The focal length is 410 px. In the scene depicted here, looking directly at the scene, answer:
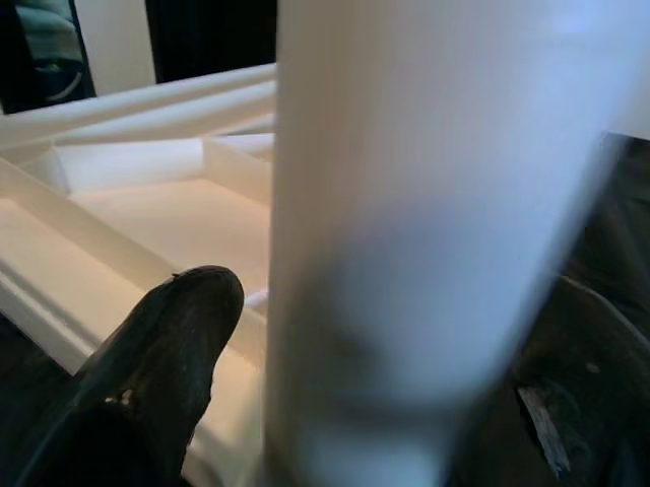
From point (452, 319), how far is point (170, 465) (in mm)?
51

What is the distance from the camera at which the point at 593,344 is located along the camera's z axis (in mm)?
68

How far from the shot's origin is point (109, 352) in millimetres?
62

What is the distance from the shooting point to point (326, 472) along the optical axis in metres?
0.081

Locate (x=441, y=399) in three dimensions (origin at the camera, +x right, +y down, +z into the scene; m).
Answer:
(0.020, 0.028, 0.071)

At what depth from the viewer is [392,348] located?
0.067 meters

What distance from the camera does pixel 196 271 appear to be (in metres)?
0.085

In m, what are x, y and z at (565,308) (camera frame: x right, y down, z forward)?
(0.041, 0.012, 0.070)

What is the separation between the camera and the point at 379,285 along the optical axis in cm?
6.4

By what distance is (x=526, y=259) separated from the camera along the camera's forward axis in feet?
0.211

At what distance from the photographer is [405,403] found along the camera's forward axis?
0.231 feet

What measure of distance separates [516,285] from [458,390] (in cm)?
2.2

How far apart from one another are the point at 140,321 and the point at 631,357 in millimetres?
76

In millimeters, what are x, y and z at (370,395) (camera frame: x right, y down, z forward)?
(8, 27, 71)

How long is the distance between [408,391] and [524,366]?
23 mm

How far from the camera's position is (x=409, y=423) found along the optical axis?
0.072 metres
